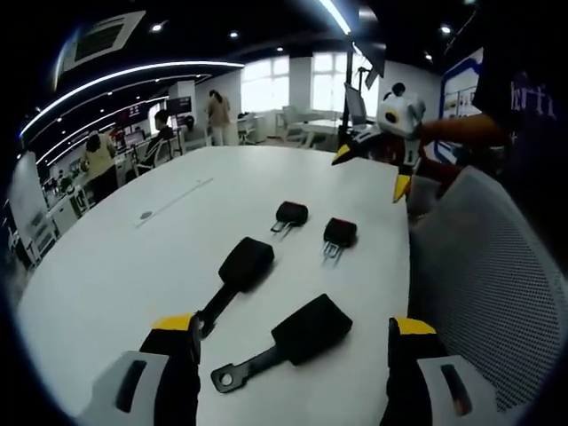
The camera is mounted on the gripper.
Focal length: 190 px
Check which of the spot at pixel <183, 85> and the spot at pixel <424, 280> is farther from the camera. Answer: the spot at pixel <183, 85>
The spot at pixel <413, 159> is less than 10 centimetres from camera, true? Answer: nope
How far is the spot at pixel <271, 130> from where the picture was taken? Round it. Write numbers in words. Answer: four hundred twenty centimetres
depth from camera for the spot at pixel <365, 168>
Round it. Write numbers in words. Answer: sixty-one centimetres
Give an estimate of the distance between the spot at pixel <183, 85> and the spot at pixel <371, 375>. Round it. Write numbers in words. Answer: six hundred forty-two centimetres
